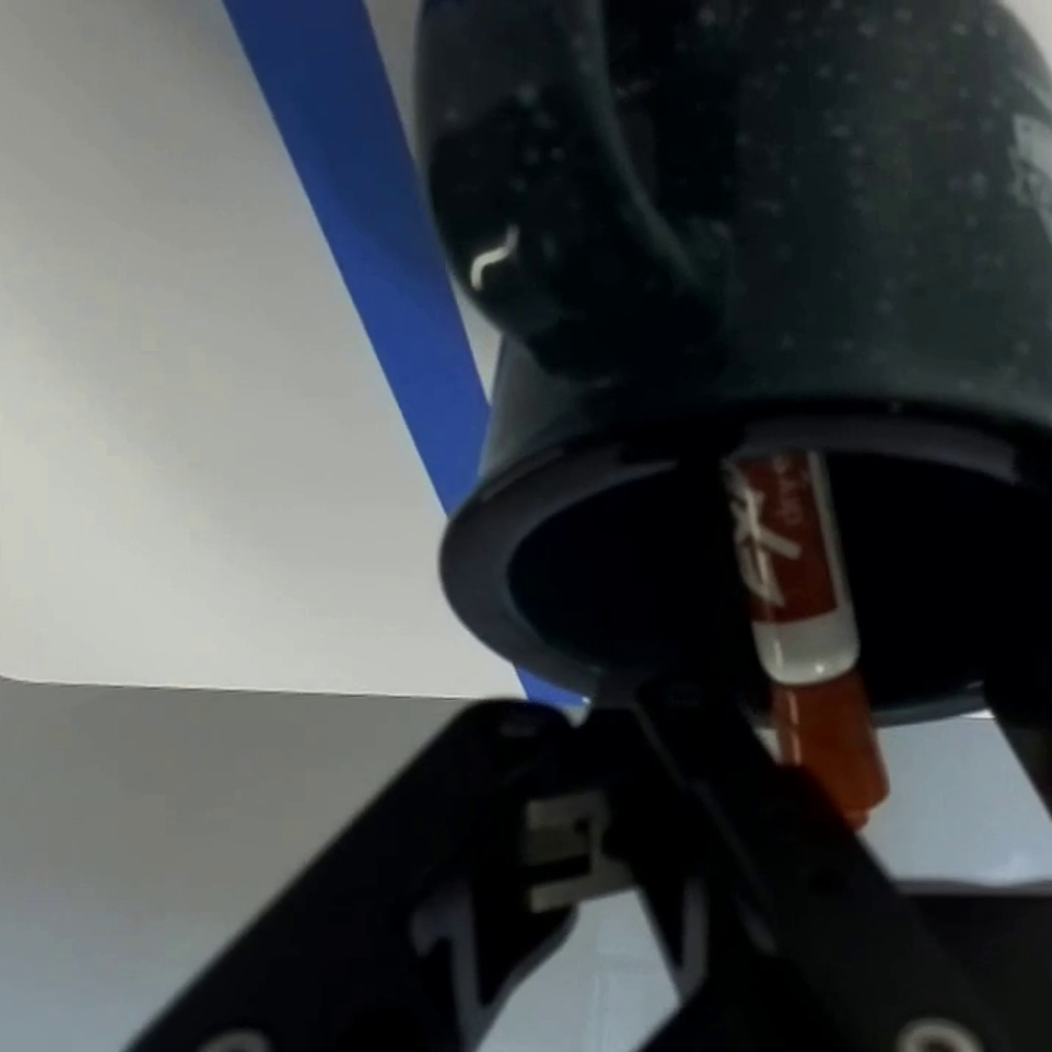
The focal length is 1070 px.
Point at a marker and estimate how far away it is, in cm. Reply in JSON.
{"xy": [799, 585], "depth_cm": 17.0}
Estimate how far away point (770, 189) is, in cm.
13.2
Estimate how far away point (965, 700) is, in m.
0.180
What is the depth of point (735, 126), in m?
0.139
